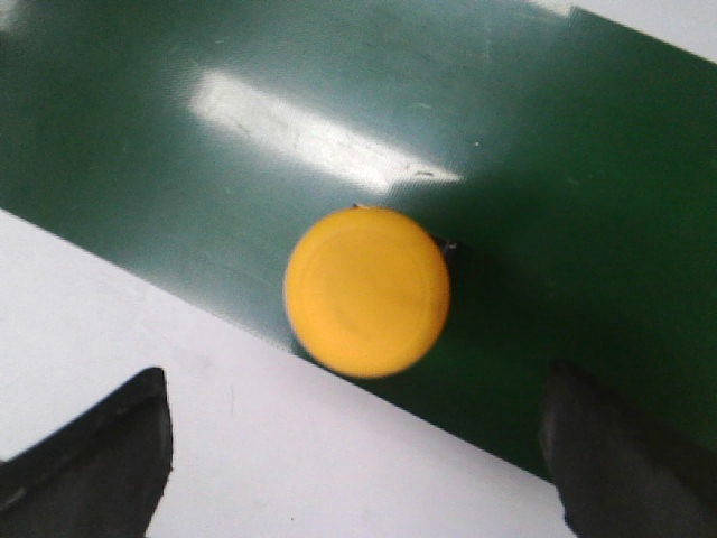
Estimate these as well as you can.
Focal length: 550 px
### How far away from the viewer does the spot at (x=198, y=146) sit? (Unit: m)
0.201m.

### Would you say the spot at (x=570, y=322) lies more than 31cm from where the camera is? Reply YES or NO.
NO

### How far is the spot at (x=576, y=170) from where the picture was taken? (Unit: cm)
It's 18.1cm away.

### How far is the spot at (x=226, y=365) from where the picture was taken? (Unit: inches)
11.1in or so.

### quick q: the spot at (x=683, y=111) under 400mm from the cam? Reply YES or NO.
YES

